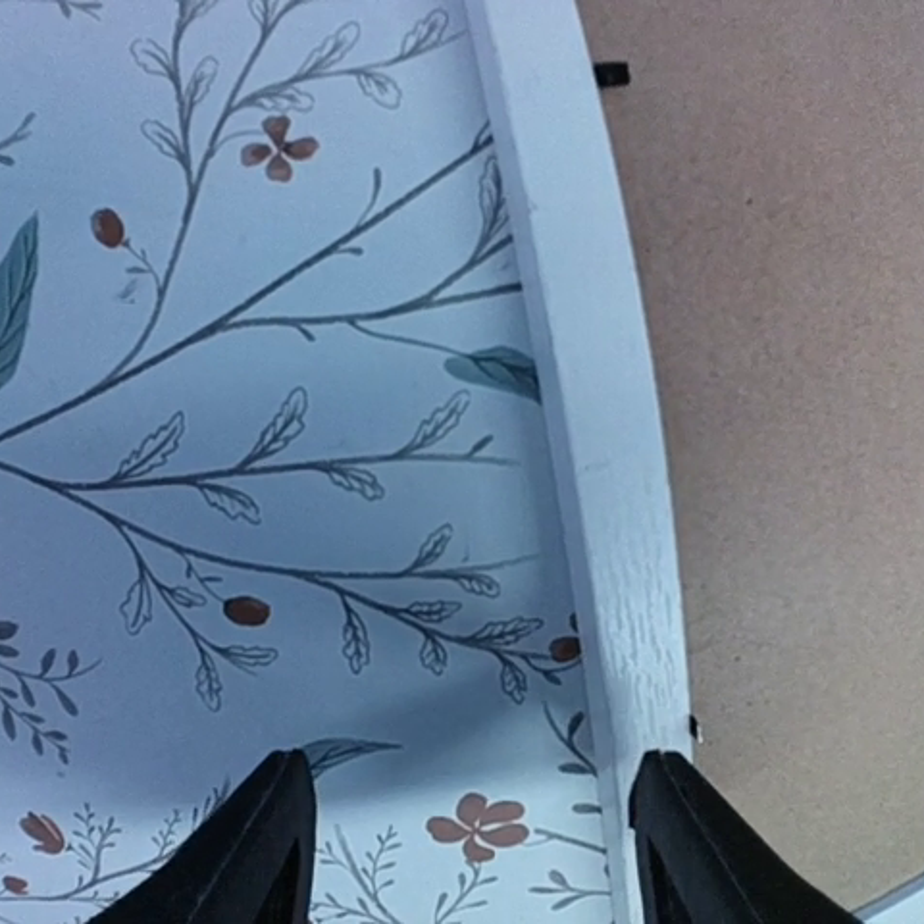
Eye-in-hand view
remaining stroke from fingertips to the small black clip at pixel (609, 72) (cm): 5
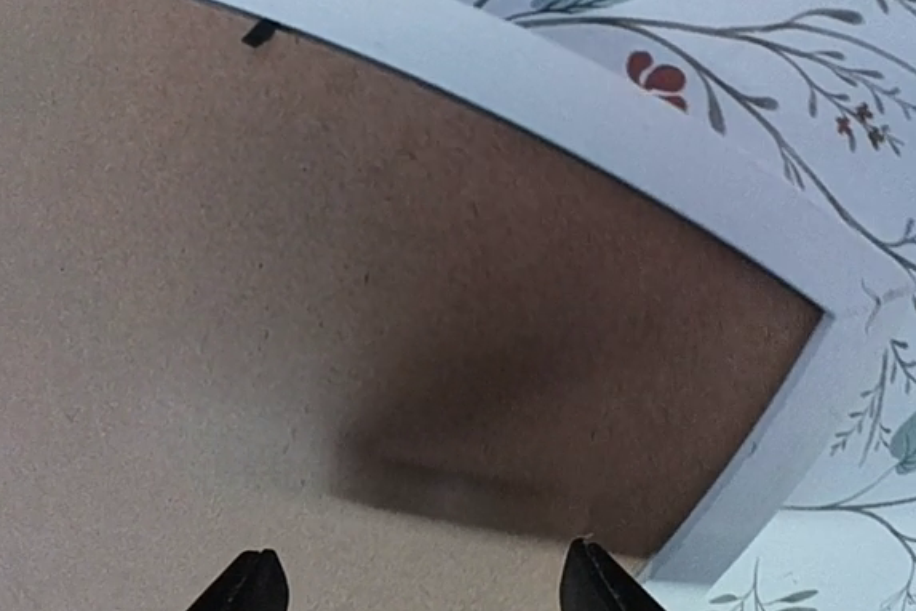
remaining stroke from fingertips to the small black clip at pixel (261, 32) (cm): 5
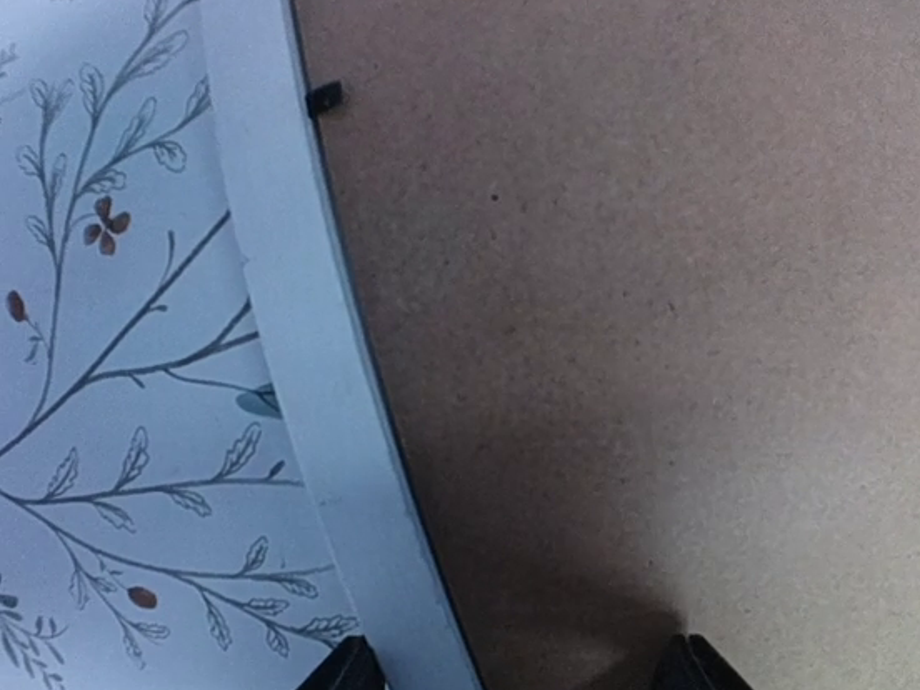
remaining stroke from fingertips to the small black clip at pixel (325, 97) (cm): 3
